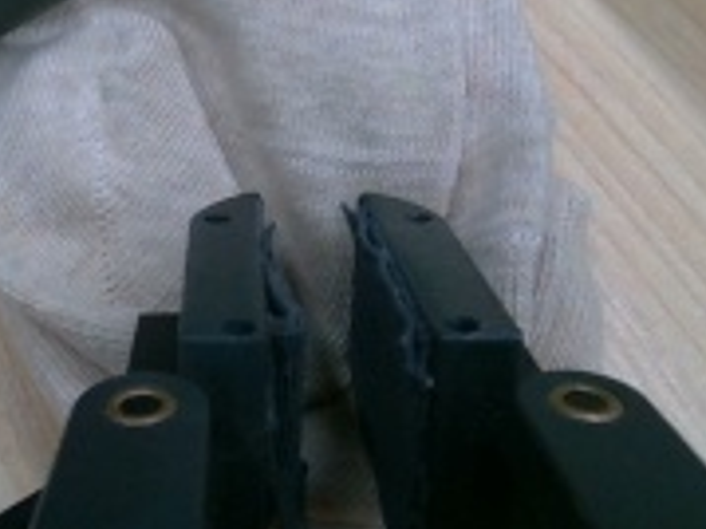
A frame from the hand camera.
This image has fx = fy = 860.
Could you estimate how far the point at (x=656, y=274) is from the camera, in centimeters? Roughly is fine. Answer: approximately 14 cm
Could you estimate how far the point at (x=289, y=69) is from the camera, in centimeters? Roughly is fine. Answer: approximately 9 cm
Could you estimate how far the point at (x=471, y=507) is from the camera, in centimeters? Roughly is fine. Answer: approximately 8 cm
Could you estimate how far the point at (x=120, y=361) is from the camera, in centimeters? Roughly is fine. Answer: approximately 9 cm
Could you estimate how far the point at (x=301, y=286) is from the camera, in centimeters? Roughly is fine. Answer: approximately 9 cm
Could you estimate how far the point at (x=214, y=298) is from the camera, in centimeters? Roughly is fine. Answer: approximately 7 cm
